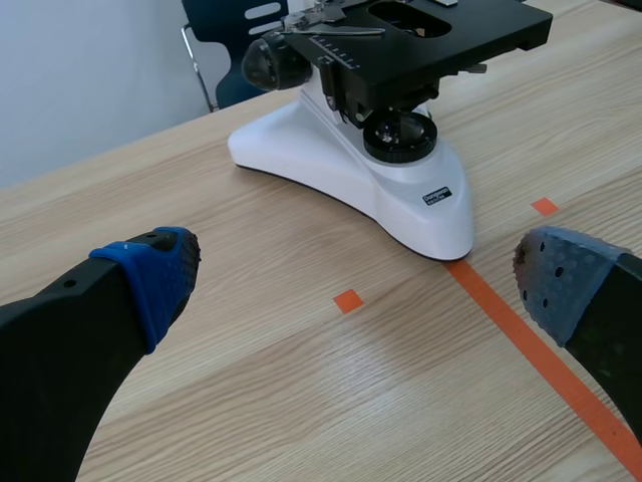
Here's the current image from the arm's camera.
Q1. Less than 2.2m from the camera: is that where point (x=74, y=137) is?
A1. Yep

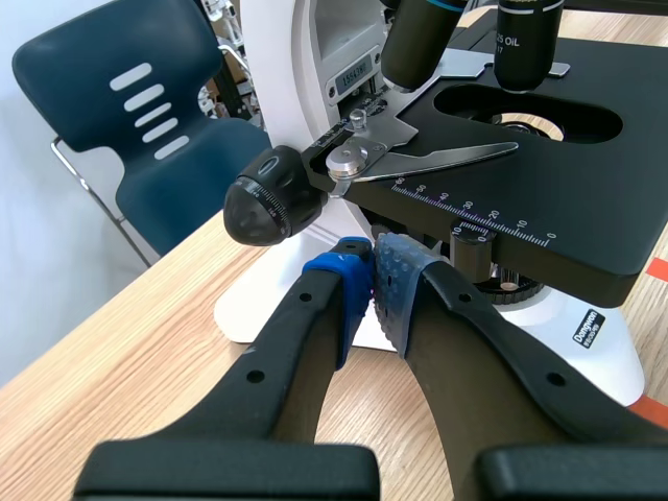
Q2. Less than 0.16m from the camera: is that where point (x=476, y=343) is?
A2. Yep

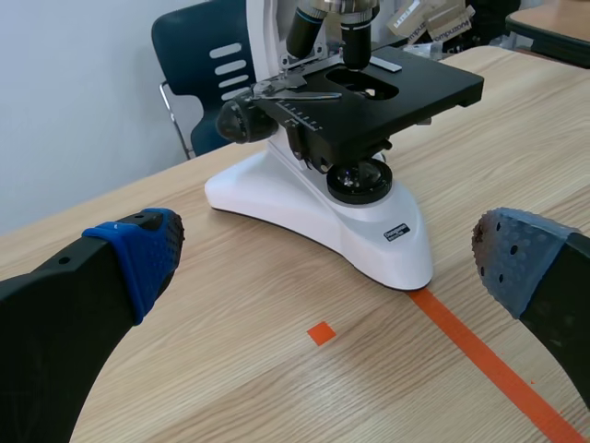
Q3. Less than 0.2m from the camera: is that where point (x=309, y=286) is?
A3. Nope

